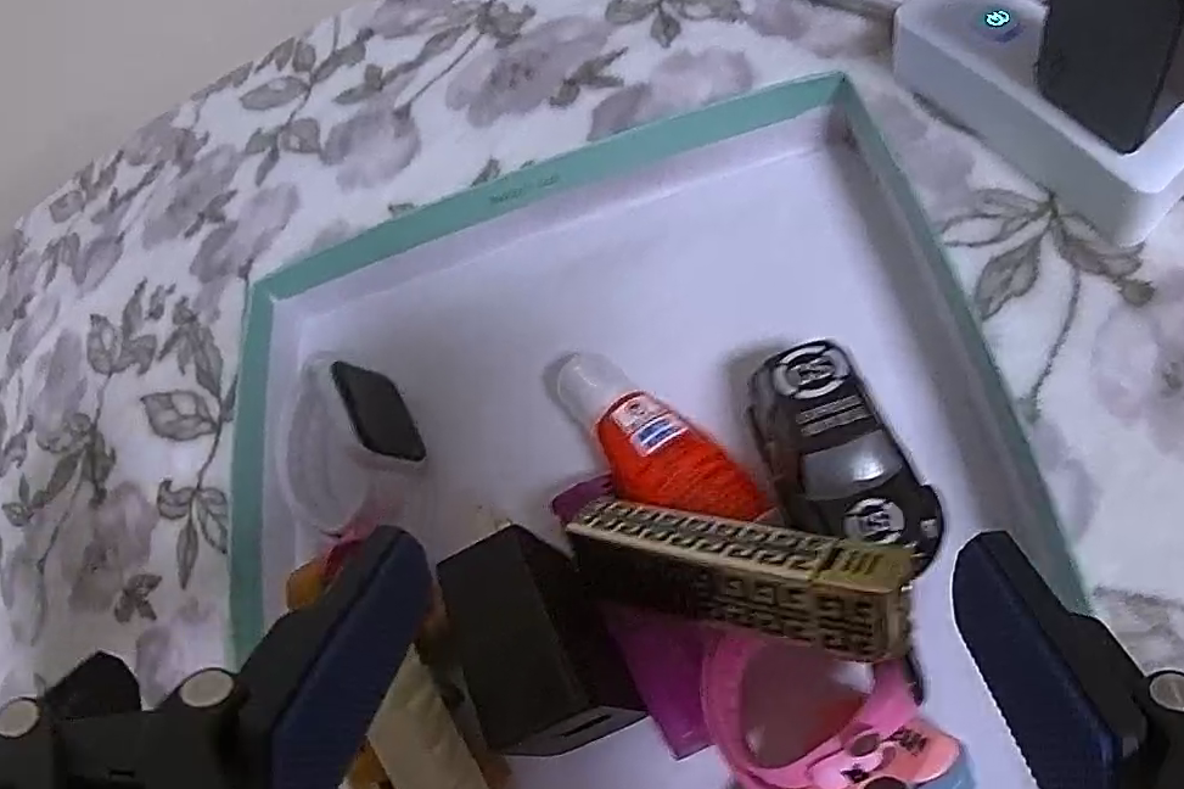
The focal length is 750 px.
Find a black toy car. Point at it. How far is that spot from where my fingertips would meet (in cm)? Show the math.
Where the fingertips would meet: pixel (689, 534), depth ≈ 12.9 cm
Black toy car: pixel (835, 445), depth ≈ 16.2 cm
Forward = object depth - fingertip depth = 16.2 - 12.9 = 3.3 cm
Right of the fingertips ≈ 3.2 cm
Down from the fingertips ≈ -1.1 cm
Total distance = √(forward² + right² + down²) = √(3.3² + 3.2² + (-1.1)²) = 4.7 cm
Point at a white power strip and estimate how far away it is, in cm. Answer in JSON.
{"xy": [1042, 117], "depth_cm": 20.9}
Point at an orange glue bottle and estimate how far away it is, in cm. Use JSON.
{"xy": [658, 445], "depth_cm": 19.1}
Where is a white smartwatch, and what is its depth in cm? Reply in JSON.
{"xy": [360, 420], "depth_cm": 20.4}
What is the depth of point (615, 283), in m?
0.243
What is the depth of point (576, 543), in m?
0.169
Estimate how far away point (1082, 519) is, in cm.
17.6
